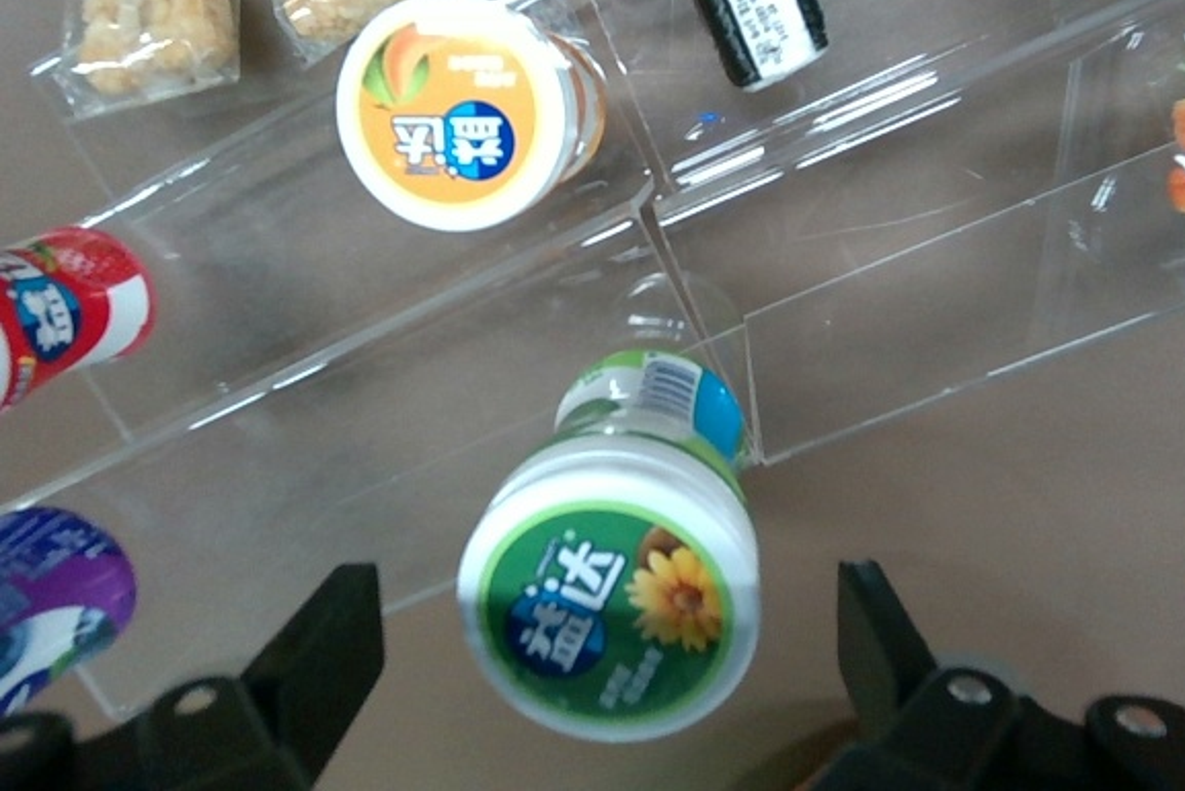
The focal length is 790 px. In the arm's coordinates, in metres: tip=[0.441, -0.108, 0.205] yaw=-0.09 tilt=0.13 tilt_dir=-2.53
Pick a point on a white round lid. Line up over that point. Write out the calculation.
White round lid: at (610, 605)
Spot straight below the gripper: (616, 571)
Offset right in the image ≈ 0.002 m
Offset up in the image ≈ 0.003 m
Image right, in the arm's axes = (cos(yaw), sin(yaw)) = (cos(-0.09), sin(-0.09)) = (0.996, -0.090)
Image up, in the arm's axes = (-sin(yaw), cos(yaw)) = (0.090, 0.996)
Move = offset right × image right + offset up × image up = 0.002 × (0.996, -0.090) + 0.003 × (0.090, 0.996) = (0.002, 0.003) m
Goal = tip + move = (0.441, -0.108) + (0.002, 0.003) = (0.443, -0.105) m
Length of the move = √(0.002² + 0.003²) = 0.004 m
Already lined up (within 0.02 m)? 0.004 < 0.02, so yes
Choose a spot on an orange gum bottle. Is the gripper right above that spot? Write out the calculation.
Orange gum bottle: at (465, 111)
Spot straight below the gripper: (616, 571)
Offset right in the image ≈ -0.039 m
Offset up in the image ≈ 0.090 m
Image right, in the arm's axes = (cos(yaw), sin(yaw)) = (cos(-0.09), sin(-0.09)) = (0.996, -0.090)
Image up, in the arm's axes = (-sin(yaw), cos(yaw)) = (0.090, 0.996)
Move = offset right × image right + offset up × image up = -0.039 × (0.996, -0.090) + 0.090 × (0.090, 0.996) = (-0.031, 0.093) m
Goal = tip + move = (0.441, -0.108) + (-0.031, 0.093) = (0.410, -0.015) m
Length of the move = √((-0.031)² + 0.093²) = 0.098 m
Lined up (within 0.02 m)? 0.098 ≥ 0.02, so no
